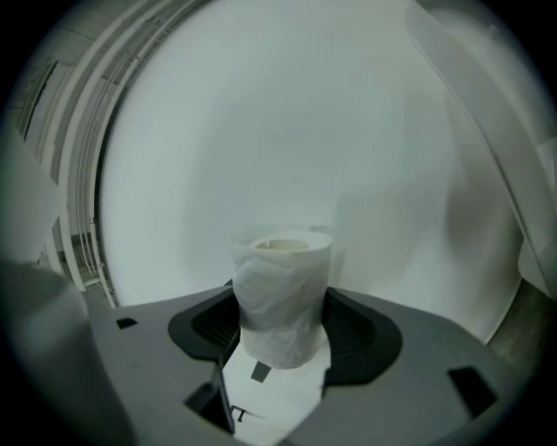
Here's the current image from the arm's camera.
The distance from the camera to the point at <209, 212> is 20.0 centimeters.
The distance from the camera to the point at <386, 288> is 14.9 centimeters.
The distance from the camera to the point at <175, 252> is 23.5 centimeters.
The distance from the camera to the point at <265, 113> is 16.1 centimeters.
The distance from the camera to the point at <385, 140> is 12.9 centimeters.
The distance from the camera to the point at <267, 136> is 16.4 centimeters.
